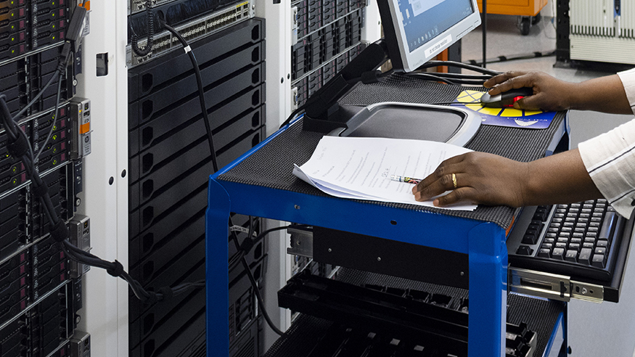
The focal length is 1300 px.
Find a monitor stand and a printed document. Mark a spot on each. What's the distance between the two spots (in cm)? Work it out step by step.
Monitor stand: at (385, 112), depth ≈ 225.8 cm
Printed document: at (374, 167), depth ≈ 194.6 cm
Offset in the image plane ≈ 6.3 cm
Depth offset = 225.8 - 194.6 = 31.2 cm
Straight-line distance = √(offset in the image plane² + depth offset²) = √(6.3² + 31.2²) = 31.8 cm
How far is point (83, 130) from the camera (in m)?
2.047
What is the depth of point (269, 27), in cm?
257.2
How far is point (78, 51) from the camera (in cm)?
202.3
